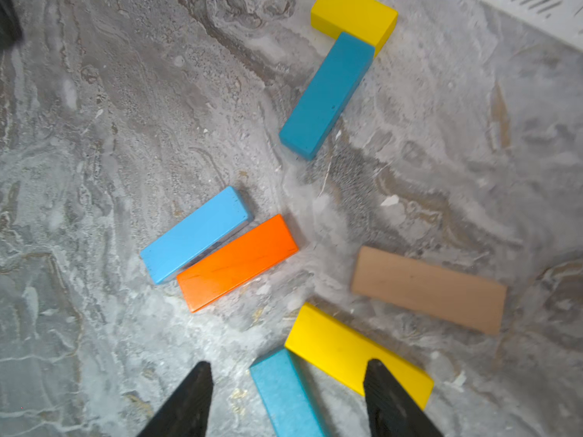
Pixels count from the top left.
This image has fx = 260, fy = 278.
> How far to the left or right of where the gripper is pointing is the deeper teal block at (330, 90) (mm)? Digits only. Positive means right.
+27
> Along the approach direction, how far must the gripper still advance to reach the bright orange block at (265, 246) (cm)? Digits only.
9.9
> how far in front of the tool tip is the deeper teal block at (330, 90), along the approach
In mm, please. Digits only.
154
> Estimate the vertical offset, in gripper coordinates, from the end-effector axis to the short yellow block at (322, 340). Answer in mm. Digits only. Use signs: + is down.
+51
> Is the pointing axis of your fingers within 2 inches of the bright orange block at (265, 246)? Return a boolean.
true
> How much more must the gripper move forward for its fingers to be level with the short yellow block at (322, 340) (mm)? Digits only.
60
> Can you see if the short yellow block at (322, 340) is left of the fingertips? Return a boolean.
false
